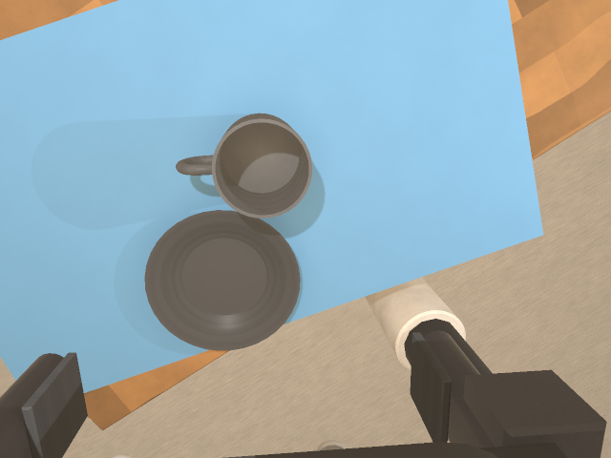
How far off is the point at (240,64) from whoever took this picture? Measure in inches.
17.4 inches

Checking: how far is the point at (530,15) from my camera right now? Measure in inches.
18.1 inches

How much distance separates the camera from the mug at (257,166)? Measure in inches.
18.5 inches

